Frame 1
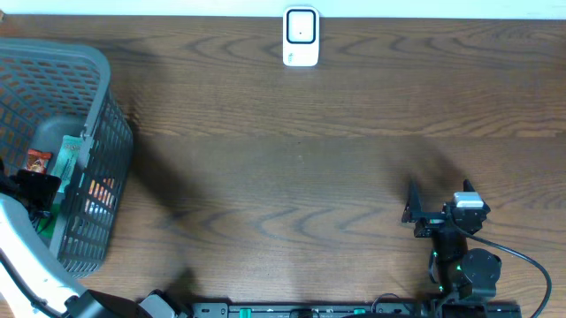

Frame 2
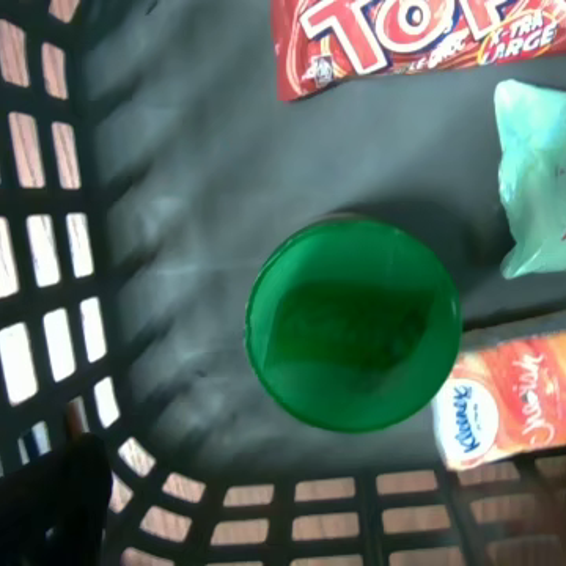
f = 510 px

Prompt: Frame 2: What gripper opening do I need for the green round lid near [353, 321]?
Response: 2.6 inches

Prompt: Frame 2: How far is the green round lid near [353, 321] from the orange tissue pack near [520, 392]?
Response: 4.0 inches

